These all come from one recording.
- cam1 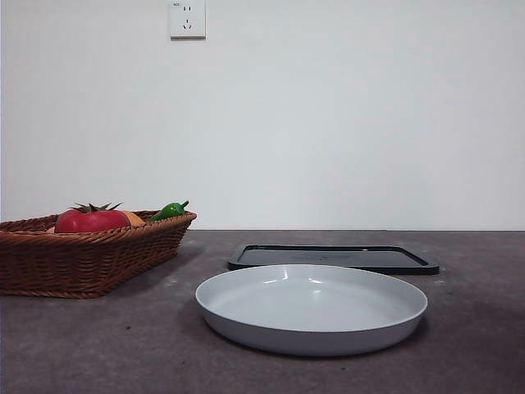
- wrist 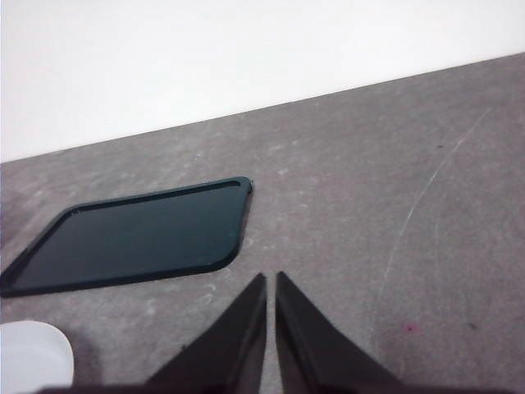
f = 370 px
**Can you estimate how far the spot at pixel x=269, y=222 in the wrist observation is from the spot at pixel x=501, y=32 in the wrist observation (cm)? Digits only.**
54.7

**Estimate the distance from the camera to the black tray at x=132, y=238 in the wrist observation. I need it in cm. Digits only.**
41.1

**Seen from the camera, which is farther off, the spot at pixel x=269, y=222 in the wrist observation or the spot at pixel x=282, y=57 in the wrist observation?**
spot at pixel x=282, y=57 in the wrist observation

